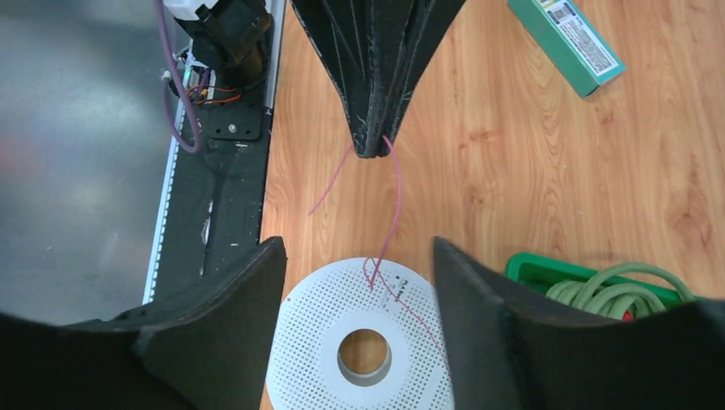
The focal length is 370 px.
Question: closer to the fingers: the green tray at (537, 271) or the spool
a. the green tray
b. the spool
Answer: b

